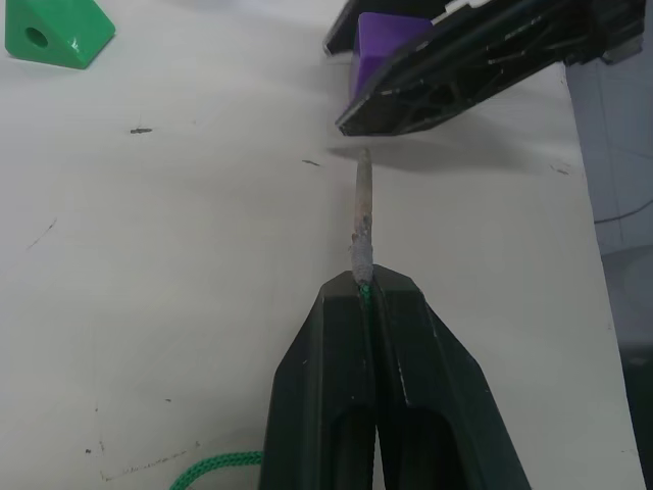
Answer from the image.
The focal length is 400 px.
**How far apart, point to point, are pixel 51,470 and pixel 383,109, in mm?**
Estimated: 131 mm.

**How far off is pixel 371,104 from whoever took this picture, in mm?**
Maybe 131 mm.

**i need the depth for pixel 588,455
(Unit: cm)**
Its depth is about 9.8 cm.

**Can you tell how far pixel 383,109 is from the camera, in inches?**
Looks like 5.2 in.

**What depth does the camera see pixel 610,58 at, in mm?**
That's 122 mm.

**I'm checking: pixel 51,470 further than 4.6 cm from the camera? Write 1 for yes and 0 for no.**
1

